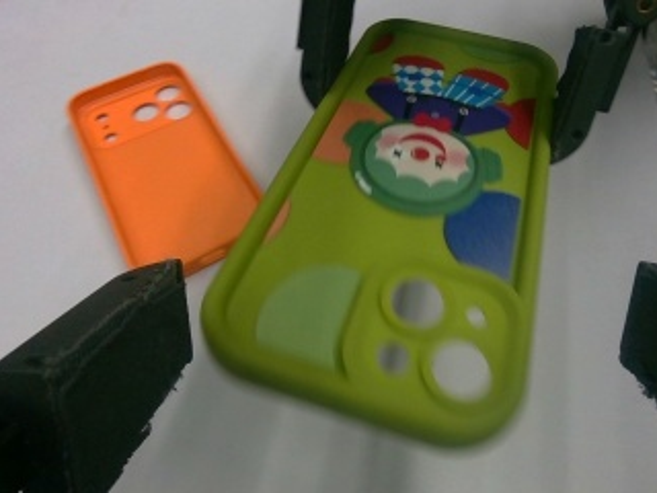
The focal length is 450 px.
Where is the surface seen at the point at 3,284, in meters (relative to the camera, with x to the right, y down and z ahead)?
(-0.162, 0.019, 0.235)

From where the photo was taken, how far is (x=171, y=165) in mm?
267

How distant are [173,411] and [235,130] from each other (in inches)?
6.53

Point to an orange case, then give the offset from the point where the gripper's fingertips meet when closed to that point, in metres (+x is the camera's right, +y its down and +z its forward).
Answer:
[171,167], offset (-0.110, -0.053, 0.154)

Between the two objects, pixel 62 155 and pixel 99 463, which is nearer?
pixel 99 463

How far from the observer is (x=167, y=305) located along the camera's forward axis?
0.262ft

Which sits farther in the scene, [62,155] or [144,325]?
[62,155]

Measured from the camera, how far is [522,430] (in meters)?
0.180

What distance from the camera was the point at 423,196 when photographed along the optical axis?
0.401 ft

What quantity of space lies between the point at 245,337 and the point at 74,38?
1.116 feet

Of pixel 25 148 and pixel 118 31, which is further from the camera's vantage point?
pixel 118 31

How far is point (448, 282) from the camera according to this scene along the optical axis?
10.6 centimetres

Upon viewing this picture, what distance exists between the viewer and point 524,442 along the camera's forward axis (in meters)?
0.177

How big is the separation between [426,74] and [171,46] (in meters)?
0.242

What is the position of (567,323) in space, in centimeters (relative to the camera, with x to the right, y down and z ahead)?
(11.3, 3.6, 20.1)

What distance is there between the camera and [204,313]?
101 mm

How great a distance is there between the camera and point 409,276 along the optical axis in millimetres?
107

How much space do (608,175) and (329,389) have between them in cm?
23.3
